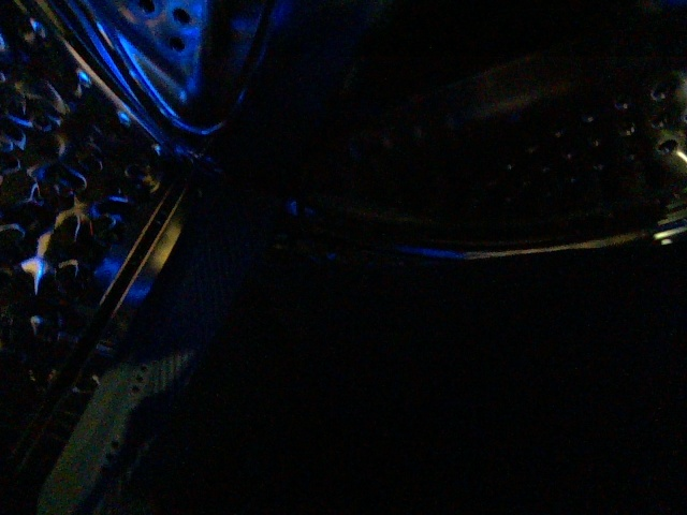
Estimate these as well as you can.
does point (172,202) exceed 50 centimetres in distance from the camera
no
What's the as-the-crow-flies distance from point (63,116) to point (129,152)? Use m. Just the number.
0.040
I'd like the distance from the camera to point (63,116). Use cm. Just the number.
25.0
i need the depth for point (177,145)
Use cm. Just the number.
29.5
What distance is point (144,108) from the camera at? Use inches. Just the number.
11.0
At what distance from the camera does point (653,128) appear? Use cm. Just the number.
25.8
